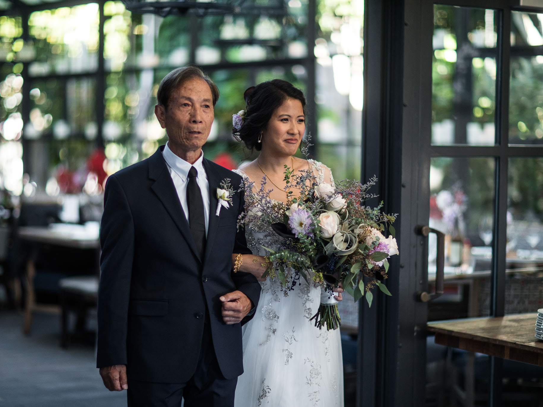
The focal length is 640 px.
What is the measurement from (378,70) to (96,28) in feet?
30.4

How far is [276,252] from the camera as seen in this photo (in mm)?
2149

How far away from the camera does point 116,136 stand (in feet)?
35.2

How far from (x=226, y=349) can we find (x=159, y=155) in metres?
0.65

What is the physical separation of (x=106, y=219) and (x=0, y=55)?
10392 millimetres

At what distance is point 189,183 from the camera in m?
2.00

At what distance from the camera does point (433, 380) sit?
13.9 ft

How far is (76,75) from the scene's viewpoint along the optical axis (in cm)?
1130

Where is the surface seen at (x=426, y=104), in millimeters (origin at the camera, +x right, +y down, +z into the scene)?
(638, -409, 2655)

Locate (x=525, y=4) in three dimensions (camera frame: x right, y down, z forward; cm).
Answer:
(110, -86, 280)

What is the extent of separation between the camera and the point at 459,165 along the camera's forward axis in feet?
25.9

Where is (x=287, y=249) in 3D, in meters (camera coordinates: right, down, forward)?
(0.05, 0.16, 2.17)

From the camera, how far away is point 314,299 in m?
2.51

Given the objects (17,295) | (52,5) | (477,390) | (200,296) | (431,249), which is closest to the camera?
(200,296)

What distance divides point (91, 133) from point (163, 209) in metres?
9.75

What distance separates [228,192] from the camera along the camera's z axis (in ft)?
6.70

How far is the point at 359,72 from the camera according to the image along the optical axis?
851 centimetres

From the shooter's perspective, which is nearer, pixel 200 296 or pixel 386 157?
pixel 200 296

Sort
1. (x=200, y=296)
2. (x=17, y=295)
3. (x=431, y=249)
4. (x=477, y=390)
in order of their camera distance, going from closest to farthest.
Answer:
(x=200, y=296) < (x=477, y=390) < (x=431, y=249) < (x=17, y=295)

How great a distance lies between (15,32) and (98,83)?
2411 millimetres

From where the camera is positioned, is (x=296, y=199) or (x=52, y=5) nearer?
(x=296, y=199)

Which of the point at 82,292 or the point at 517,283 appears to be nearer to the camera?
the point at 517,283

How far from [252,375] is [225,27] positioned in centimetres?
744
